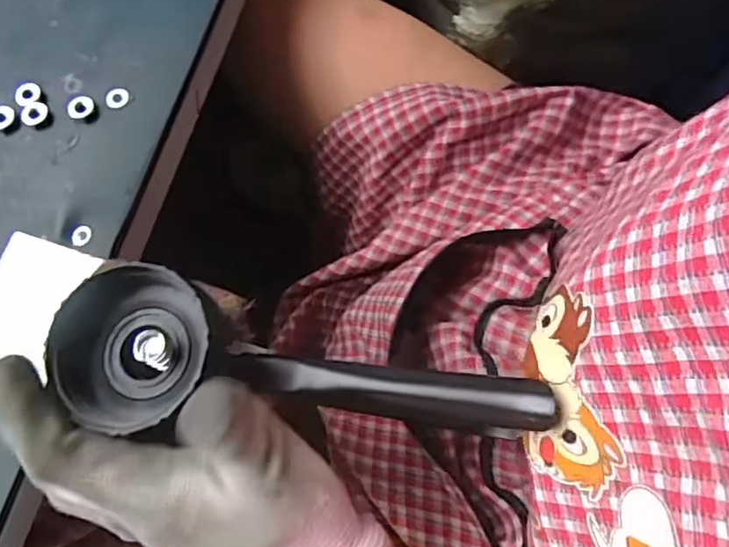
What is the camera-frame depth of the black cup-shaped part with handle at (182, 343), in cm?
24.3
